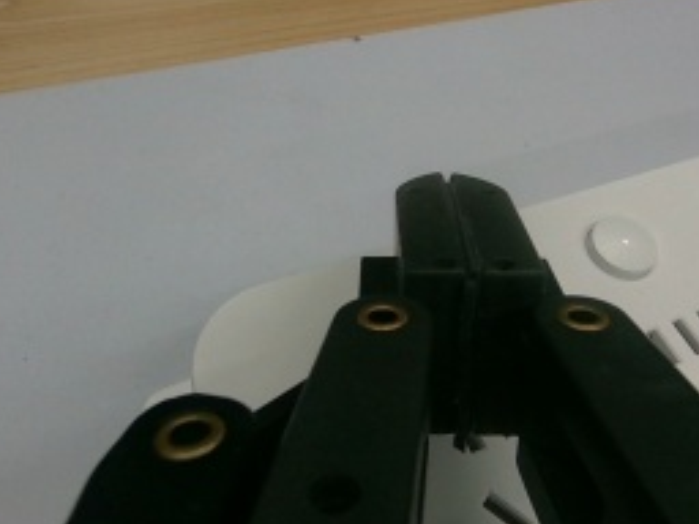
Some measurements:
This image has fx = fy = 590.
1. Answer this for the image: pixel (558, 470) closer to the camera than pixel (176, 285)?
Yes.
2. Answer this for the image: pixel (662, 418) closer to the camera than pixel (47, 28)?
Yes.
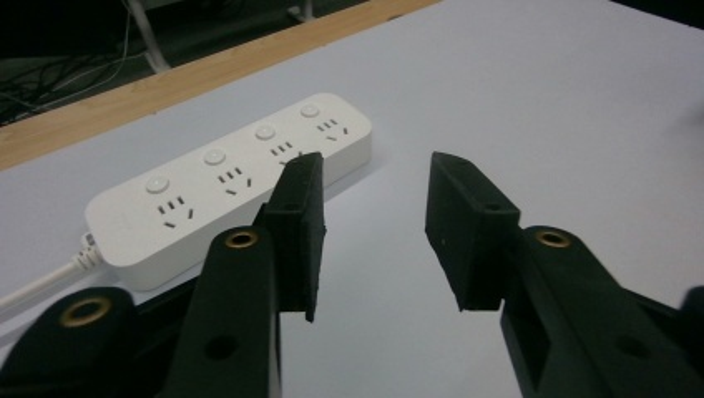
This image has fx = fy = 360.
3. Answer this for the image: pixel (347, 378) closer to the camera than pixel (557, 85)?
Yes.
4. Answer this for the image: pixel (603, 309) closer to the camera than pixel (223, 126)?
Yes.
